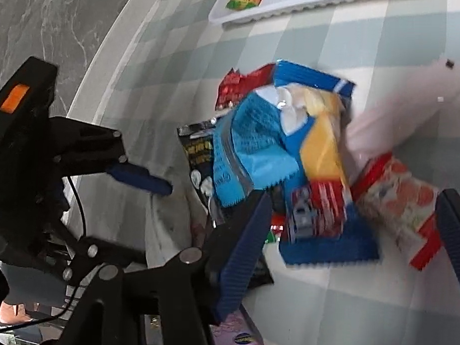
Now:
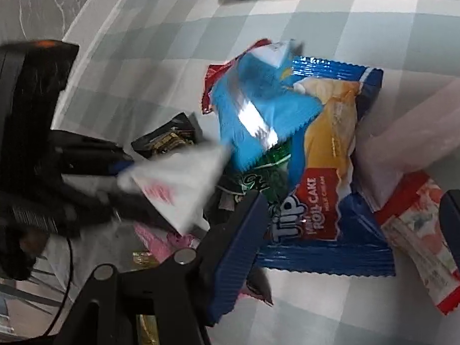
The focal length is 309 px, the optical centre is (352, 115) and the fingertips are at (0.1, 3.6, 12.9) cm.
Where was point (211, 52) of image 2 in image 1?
[219, 72]
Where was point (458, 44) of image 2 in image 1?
[422, 39]
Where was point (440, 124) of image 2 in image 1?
[400, 114]
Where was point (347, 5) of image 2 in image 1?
[328, 17]
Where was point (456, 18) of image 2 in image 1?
[420, 16]
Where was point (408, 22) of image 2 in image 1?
[379, 26]
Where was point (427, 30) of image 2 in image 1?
[395, 30]
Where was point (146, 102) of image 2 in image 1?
[166, 121]
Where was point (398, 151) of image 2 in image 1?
[366, 139]
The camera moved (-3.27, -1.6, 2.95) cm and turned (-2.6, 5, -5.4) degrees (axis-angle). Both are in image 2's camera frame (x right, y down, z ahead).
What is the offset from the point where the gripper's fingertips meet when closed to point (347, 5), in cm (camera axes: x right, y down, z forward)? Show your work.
In image 1: (328, 17)
Lens distortion: small
Without the rotation = (328, 17) rotated by (2.6, -5, 5.4) degrees = (310, -3)
Disparity in x = 310 - 347 = -37 px
Pixels from centre = 310 - 352 = -42 px
Depth = (focal length · move right - pixels from centre · move ahead) / disparity = (309 · (-3.27) - (-42) · 2.95) / (-37) = (-1010.43 - (-123.9)) / (-37) = -886.53 / (-37) = 24.0 cm
Right of the camera ≈ -0.4 cm
Down from the camera ≈ -8.9 cm
Offset = (right, down, depth) - fingertips = (-0.4, -8.9, 24.0) - (0.1, 3.6, 12.9) = (-0.5, -12.5, 11.1) cm
If I closed now, would that point be between the fingertips? no
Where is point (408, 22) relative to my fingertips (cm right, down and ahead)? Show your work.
In image 1: (379, 26)
Lens distortion: small
Without the rotation = (379, 26) rotated by (2.6, -5, 5.4) degrees = (361, 13)
Disparity in x = 361 - 408 = -47 px
Pixels from centre = 361 - 352 = 9 px
Depth = (focal length · move right - pixels from centre · move ahead) / disparity = (309 · (-3.27) - 9 · 2.95) / (-47) = (-1010.43 - 26.55) / (-47) = -1036.98 / (-47) = 22.1 cm
Right of the camera ≈ 4.2 cm
Down from the camera ≈ -6.9 cm
Offset = (right, down, depth) - fingertips = (4.2, -6.9, 22.1) - (0.1, 3.6, 12.9) = (4.1, -10.5, 9.2) cm
If I closed now, would that point be between the fingertips? no
